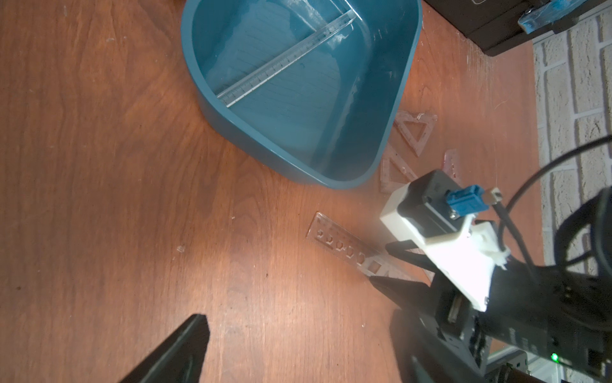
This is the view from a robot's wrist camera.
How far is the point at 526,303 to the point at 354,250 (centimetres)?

13.9

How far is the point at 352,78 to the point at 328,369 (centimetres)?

30.6

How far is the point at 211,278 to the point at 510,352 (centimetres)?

53.8

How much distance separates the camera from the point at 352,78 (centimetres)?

25.8

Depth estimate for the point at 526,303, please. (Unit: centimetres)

15.2

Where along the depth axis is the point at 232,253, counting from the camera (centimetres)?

18.7

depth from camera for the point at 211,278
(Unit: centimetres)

17.8

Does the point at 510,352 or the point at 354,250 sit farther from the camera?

point at 510,352

